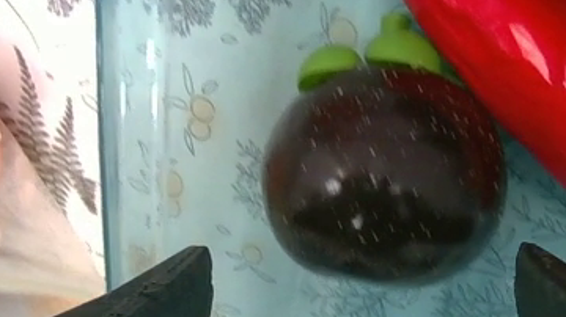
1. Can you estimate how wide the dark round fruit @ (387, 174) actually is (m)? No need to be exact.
about 0.06m
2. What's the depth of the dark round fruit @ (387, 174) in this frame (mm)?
about 142mm
